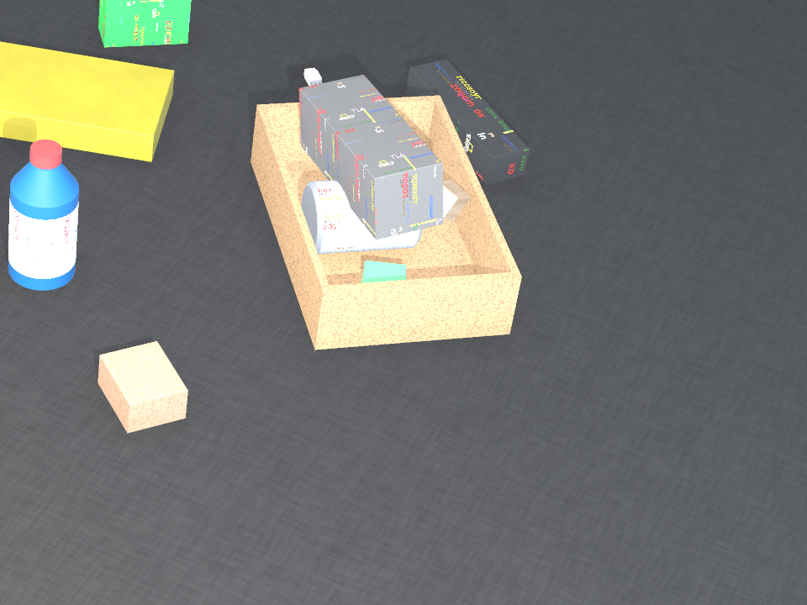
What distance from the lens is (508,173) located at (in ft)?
8.26

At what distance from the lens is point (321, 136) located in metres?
2.37

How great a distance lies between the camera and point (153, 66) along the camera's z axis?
2599mm

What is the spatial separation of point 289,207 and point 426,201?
14.3 cm

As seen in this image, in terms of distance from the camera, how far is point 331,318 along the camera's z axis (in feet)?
7.39

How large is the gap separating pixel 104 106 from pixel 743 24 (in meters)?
0.81

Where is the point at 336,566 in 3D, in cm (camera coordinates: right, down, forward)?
(-5.9, 23.3, 206.3)

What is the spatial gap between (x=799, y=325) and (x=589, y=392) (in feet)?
0.86

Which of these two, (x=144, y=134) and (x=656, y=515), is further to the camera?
(x=144, y=134)

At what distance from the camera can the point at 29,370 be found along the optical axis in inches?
86.71

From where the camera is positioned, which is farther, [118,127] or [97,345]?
[118,127]

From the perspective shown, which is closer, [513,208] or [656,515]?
[656,515]

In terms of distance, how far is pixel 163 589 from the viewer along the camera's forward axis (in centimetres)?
201.7

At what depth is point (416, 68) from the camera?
8.519 feet

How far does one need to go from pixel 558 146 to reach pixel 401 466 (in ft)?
1.81

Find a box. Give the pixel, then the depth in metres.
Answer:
[142,386], 2.151 metres

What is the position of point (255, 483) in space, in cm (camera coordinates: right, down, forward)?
(-13.5, 16.4, 212.8)

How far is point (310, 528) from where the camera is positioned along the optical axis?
2094 millimetres
